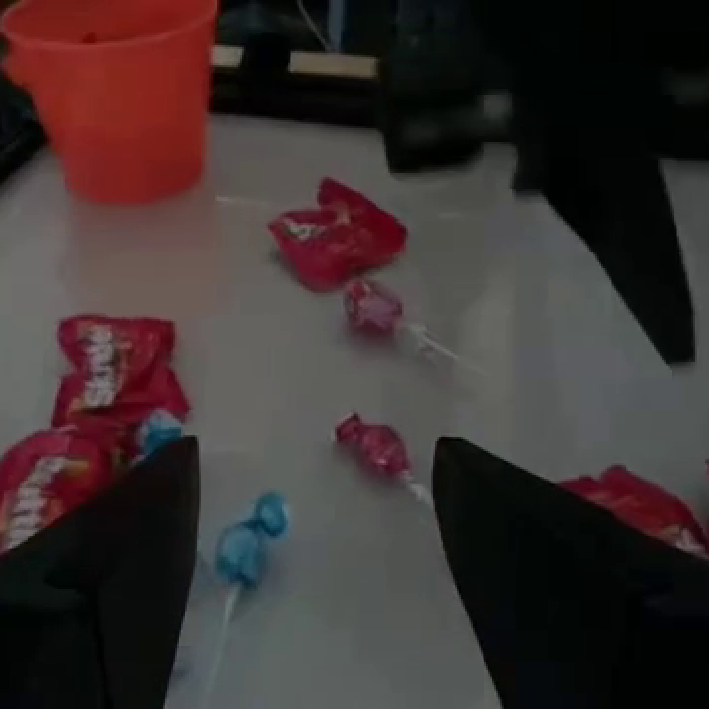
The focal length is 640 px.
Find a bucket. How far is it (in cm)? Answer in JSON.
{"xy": [109, 60], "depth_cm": 37.8}
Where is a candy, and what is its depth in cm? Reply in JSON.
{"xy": [339, 237], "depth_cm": 40.2}
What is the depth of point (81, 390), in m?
0.312
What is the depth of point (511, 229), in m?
0.436
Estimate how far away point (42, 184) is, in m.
0.493
